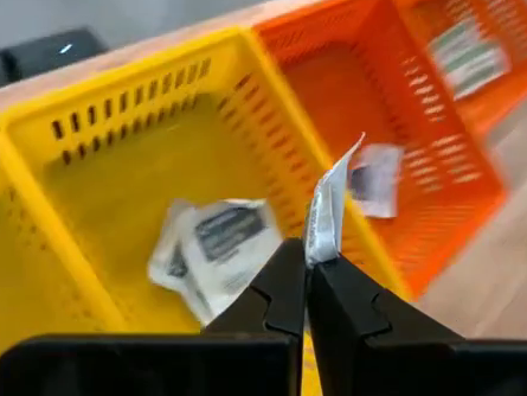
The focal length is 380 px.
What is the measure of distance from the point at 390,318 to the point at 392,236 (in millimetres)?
193

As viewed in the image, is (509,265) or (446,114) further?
(509,265)

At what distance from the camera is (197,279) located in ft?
0.57

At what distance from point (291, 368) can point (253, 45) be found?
0.16 meters

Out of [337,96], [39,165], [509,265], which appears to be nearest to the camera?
[39,165]

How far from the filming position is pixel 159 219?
19.2cm

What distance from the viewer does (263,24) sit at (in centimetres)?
18.0

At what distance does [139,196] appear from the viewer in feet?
0.62

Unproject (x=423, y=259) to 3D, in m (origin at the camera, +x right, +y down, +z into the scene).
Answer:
(0.085, 0.033, 0.203)

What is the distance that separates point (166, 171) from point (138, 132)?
2.4 centimetres

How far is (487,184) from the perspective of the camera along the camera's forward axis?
235 millimetres

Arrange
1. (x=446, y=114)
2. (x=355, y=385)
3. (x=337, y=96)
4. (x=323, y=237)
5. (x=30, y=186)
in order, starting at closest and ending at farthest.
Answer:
(x=355, y=385), (x=323, y=237), (x=30, y=186), (x=446, y=114), (x=337, y=96)

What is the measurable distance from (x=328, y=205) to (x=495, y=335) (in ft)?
0.84

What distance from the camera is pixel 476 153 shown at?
23.5cm

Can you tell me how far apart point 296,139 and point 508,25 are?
0.26 m

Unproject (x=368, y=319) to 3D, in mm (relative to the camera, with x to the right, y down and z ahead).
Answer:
(17, 20, 63)

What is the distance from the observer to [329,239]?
10.0cm

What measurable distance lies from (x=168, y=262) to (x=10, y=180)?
7.4 centimetres

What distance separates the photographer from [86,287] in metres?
0.12

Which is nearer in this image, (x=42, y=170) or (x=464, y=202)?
(x=42, y=170)

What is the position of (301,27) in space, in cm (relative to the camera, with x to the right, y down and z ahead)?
(2.0, -9.1, 20.4)

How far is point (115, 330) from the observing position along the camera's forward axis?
4.92 inches

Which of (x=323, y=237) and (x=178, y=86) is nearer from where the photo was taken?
(x=323, y=237)
